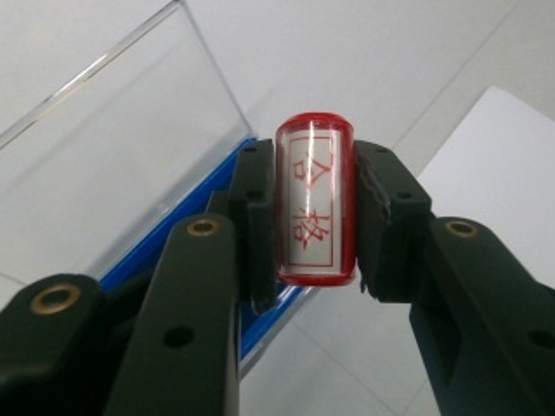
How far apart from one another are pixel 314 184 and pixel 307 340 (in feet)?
0.411

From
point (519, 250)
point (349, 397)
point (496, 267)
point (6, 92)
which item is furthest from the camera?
point (6, 92)

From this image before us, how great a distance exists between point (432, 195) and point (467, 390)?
17.8 centimetres

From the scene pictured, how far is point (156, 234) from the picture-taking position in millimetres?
204

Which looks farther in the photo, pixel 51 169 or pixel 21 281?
pixel 51 169

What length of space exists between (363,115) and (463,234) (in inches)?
7.08

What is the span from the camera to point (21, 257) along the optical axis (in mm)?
219

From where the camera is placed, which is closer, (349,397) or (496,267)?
(496,267)

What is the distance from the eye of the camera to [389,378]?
0.193 meters

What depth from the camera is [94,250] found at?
21.9cm

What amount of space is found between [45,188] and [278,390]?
0.182 m

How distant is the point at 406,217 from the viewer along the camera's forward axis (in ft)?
0.268

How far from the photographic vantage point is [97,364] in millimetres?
62

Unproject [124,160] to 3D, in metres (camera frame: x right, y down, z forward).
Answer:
(-0.096, -0.030, 0.238)

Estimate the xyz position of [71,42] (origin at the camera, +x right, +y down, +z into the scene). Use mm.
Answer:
(-147, -118, 270)

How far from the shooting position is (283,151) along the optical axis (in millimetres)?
106

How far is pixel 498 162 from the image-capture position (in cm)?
22.9

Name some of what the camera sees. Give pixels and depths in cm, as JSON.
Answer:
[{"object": "red stamp", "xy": [314, 208], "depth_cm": 10.1}, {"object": "blue ink-pad case", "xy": [153, 243], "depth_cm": 20.4}]
